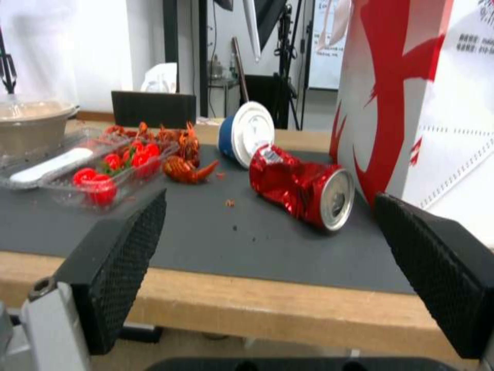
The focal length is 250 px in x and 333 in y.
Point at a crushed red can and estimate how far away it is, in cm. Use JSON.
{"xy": [316, 192], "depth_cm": 27.2}
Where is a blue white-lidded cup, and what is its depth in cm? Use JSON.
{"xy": [247, 130], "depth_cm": 45.8}
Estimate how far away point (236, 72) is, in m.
2.613
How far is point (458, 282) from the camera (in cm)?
7.3
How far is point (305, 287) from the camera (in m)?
0.215
